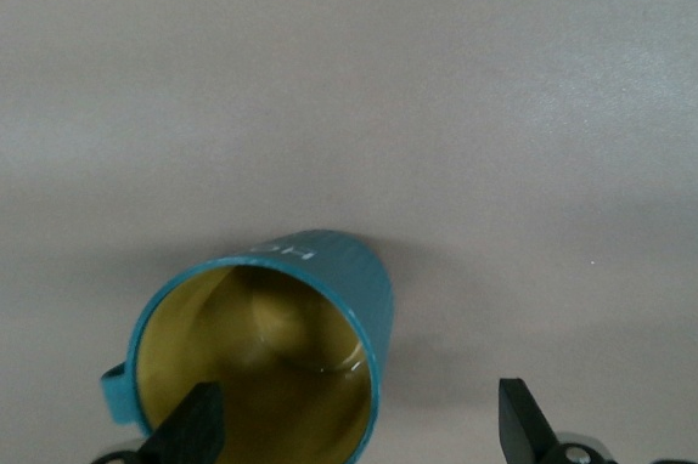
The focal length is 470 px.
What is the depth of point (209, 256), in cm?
24.3
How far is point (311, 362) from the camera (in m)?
0.239
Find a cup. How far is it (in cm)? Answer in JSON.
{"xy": [282, 321], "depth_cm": 23.8}
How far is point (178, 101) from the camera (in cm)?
23.7
